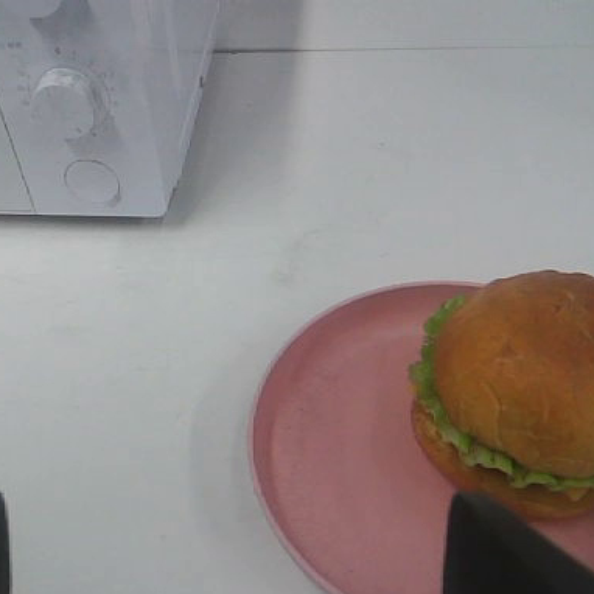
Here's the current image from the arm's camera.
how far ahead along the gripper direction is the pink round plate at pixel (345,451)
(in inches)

10.2 inches.

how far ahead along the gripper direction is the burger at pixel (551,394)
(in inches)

7.2 inches.

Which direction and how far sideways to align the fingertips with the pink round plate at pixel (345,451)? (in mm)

67 millimetres to the right.

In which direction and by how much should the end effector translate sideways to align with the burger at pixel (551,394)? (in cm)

13.3 centimetres to the right.

